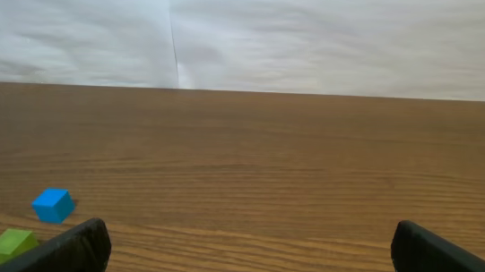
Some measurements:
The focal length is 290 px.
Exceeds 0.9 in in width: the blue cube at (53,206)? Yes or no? yes
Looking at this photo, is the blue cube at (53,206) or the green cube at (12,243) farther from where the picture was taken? the blue cube
